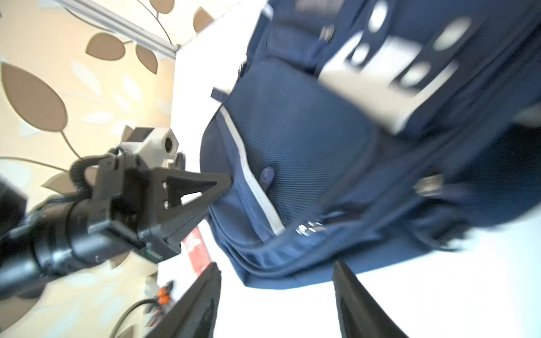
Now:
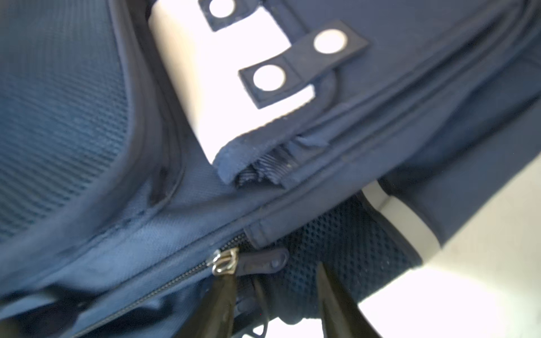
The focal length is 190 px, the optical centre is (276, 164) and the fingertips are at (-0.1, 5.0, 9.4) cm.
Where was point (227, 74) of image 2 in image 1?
[384, 87]
